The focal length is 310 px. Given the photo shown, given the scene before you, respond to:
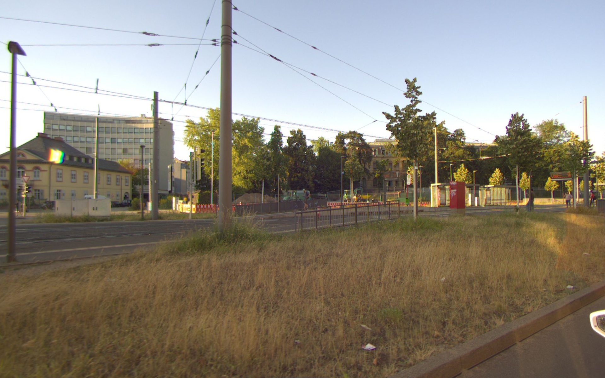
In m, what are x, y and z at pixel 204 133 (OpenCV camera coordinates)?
(-22.37, -12.33, 68.84)

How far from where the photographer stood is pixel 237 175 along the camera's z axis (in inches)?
2530

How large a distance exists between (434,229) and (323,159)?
216ft

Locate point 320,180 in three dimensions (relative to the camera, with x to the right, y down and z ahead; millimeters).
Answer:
(4021, -2453, 77106)

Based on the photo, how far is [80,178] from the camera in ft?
230

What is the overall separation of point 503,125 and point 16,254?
22960mm

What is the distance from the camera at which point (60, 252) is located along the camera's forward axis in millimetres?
7615

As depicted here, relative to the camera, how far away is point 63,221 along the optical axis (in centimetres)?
1635

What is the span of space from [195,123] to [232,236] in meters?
67.2

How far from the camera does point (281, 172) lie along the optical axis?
2825 inches

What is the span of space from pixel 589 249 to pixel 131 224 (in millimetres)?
17259

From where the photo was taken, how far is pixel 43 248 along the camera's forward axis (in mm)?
8134

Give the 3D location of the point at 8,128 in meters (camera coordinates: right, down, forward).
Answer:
(-6.39, -1.31, 6.70)

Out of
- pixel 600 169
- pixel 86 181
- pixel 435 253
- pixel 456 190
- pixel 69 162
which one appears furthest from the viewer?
pixel 86 181

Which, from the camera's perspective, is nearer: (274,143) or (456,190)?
(456,190)

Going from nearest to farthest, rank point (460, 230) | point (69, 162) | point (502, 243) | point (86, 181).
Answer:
point (502, 243)
point (460, 230)
point (69, 162)
point (86, 181)

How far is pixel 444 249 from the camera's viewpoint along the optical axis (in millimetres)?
7586

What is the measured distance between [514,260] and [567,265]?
36.4 inches

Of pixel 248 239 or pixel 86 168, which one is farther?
pixel 86 168

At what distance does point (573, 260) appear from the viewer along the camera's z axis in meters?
6.62

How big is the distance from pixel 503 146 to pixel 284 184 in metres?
54.9

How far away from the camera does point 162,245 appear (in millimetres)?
7874

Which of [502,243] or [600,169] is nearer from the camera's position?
[502,243]
